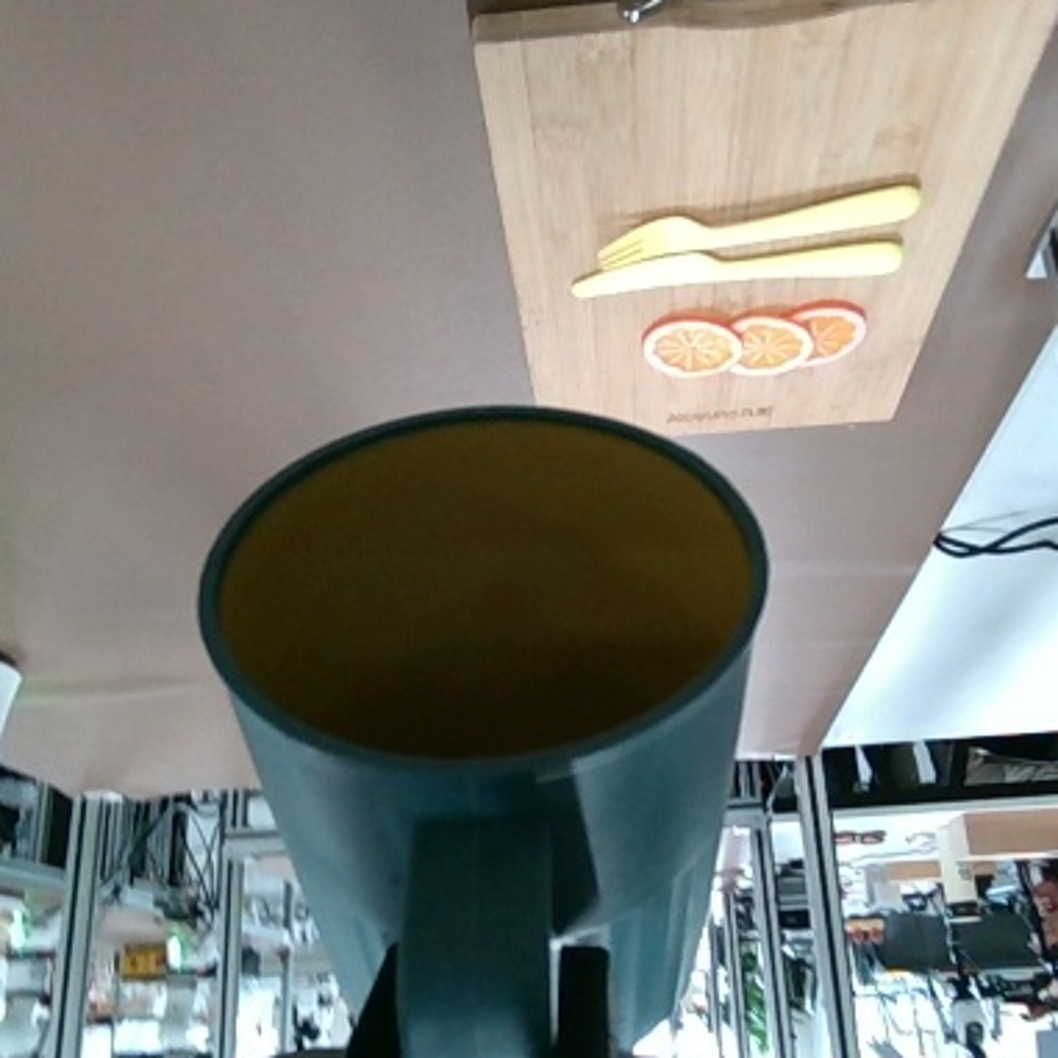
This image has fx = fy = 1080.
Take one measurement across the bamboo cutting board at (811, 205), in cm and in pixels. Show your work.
Real size ~ 23.8 cm
Opposite edges: (507, 235), (985, 189)
Size in pixels = sqrt((985 - 507)**2 + (235 - 189)**2) = 480 px
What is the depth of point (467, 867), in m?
0.13
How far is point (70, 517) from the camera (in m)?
0.84
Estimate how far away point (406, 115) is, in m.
0.49
